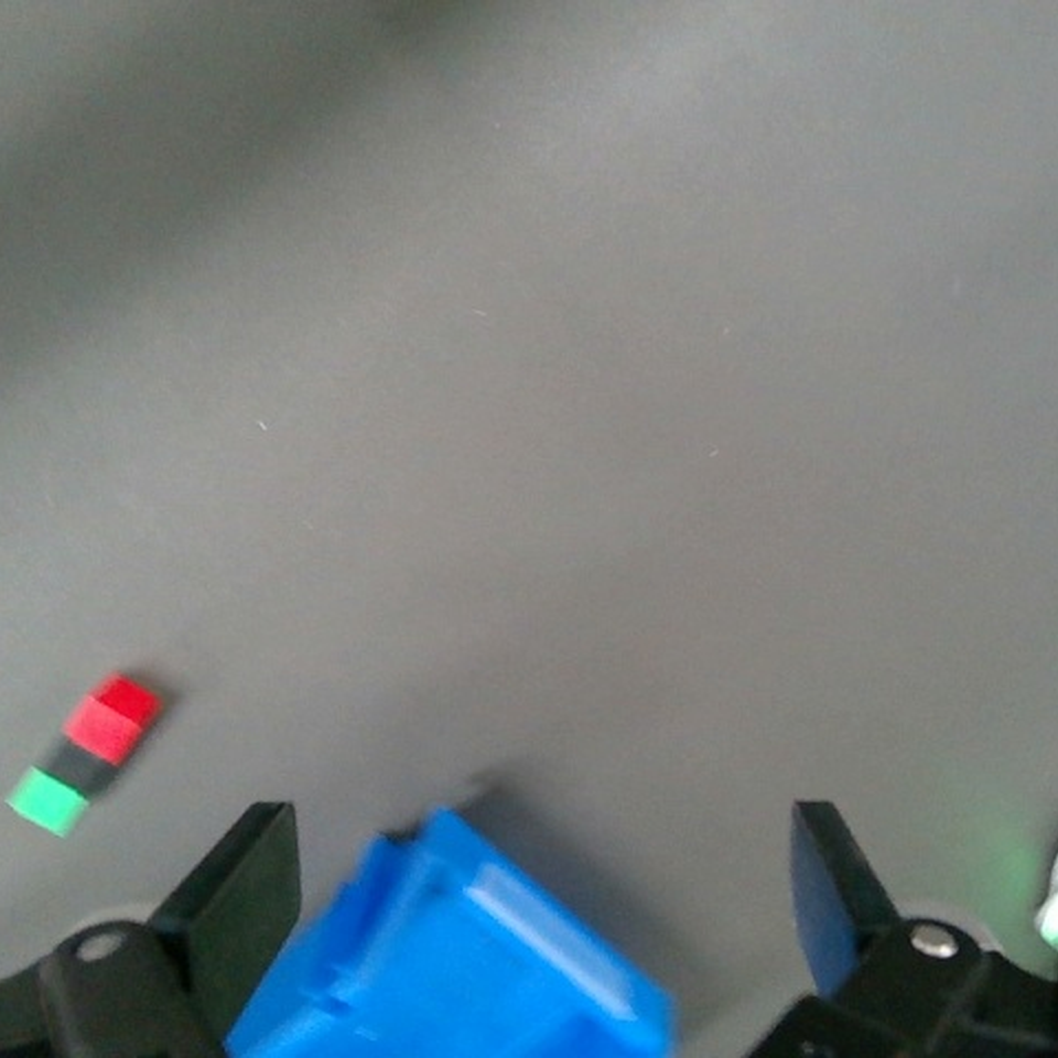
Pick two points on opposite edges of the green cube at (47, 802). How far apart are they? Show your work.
True size ≈ 4.8 cm
Opposite edges: (17, 785), (77, 819)
Apparent size = √((77 - 17)² + (819 - 785)²) = 69 px
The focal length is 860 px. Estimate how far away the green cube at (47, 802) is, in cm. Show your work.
Depth = focal length · true size / apparent size = 860 · 4.8 / 69 = 59.8 cm
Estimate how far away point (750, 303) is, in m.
0.546
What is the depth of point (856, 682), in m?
0.632
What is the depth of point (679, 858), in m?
0.663
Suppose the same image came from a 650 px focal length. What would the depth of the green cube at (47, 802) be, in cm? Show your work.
Depth = focal length · true size / apparent size = 650 · 4.8 / 69 = 45.2 cm
